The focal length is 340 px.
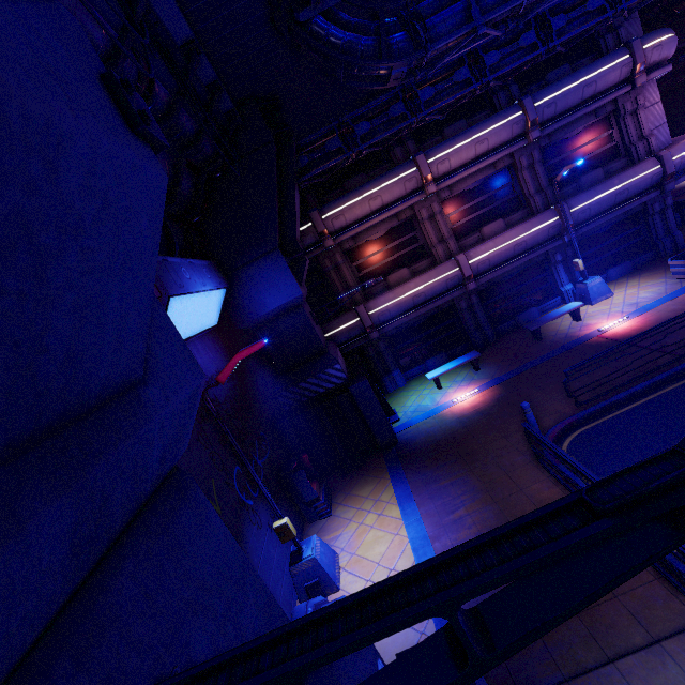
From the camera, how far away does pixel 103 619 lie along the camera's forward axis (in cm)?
133

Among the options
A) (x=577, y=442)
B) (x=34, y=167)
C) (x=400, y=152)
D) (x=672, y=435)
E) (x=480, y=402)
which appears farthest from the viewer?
(x=400, y=152)

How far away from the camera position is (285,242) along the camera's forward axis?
12414 millimetres

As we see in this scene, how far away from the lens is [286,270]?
1197 centimetres

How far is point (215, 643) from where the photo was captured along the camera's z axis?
5.80 feet

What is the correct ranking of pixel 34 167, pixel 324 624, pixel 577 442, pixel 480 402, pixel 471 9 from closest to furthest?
pixel 34 167, pixel 324 624, pixel 471 9, pixel 577 442, pixel 480 402

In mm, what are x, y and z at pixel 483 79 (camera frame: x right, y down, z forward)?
(4877, -9104, 11867)

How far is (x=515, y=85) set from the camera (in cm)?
1480

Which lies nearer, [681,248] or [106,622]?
[106,622]

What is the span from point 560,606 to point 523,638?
0.16m

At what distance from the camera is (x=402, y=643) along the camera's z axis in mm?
6484

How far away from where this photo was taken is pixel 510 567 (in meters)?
1.10

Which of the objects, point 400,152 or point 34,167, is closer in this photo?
point 34,167

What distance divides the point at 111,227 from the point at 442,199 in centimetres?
1698

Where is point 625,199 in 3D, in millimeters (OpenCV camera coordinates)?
(12934, -6528, 15648)

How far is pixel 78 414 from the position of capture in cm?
135

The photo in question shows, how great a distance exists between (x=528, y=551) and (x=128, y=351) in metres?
1.81

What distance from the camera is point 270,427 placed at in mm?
12328

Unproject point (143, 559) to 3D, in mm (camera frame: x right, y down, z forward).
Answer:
(-934, 1019, 1610)

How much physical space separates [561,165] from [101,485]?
20.6 meters

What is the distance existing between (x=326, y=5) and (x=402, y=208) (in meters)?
8.91

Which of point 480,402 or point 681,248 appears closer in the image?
point 480,402

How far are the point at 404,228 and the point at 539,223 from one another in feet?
19.7
